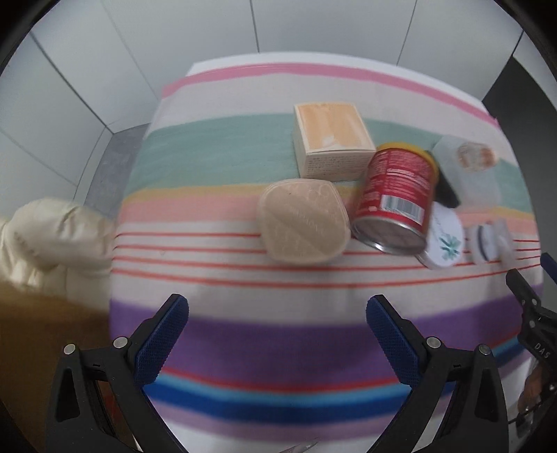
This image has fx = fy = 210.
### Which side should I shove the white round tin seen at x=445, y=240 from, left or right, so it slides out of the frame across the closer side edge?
left

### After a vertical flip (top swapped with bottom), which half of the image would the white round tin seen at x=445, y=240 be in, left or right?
right

